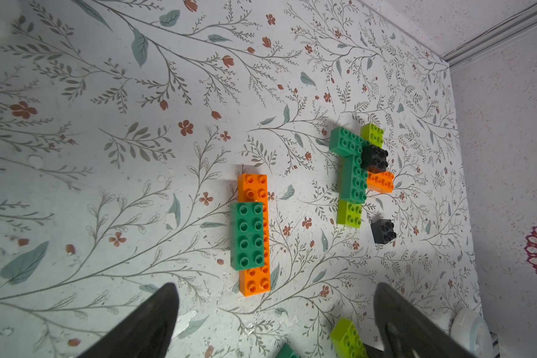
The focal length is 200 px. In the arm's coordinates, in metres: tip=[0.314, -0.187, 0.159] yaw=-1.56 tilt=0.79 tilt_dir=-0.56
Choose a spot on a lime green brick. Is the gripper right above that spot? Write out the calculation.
Lime green brick: at (345, 337)
Going straight down, the gripper lands at: (212, 247)
Offset right in the image ≈ 0.176 m
Offset up in the image ≈ -0.119 m
Image right, in the arm's axes = (cos(yaw), sin(yaw)) = (cos(-1.56), sin(-1.56)) = (0.011, -1.000)
Image up, in the arm's axes = (-sin(yaw), cos(yaw)) = (1.000, 0.011)
Move = offset right × image right + offset up × image up = 0.176 × (0.011, -1.000) + (-0.119) × (1.000, 0.011) = (-0.117, -0.177) m
Goal = tip + move = (0.314, -0.187) + (-0.117, -0.177) = (0.197, -0.364) m
Length of the move = √((-0.117)² + (-0.177)²) = 0.212 m
Lined up (within 0.02 m)? 0.212 ≥ 0.02, so no
